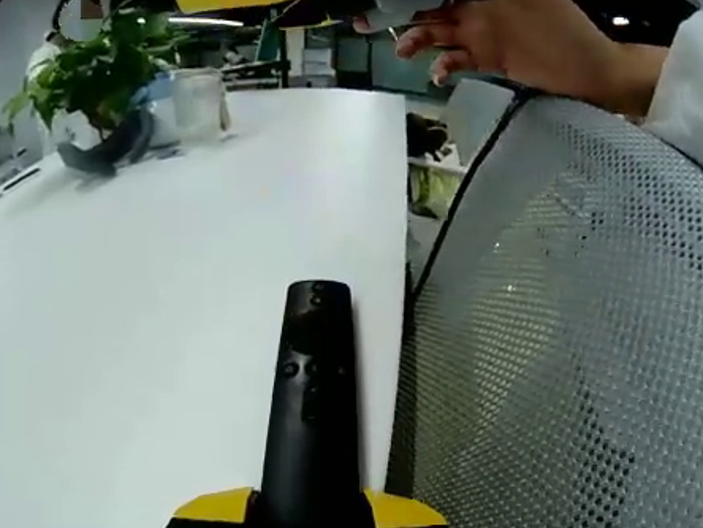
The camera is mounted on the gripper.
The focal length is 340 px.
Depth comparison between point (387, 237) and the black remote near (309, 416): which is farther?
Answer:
point (387, 237)
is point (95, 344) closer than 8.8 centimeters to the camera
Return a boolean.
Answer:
false
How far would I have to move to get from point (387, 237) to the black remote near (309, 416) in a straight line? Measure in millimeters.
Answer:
183 millimeters
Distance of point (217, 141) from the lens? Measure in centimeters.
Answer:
52.5 centimeters
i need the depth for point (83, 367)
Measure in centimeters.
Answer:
14.5 centimeters
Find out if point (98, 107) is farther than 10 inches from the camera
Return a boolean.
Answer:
true
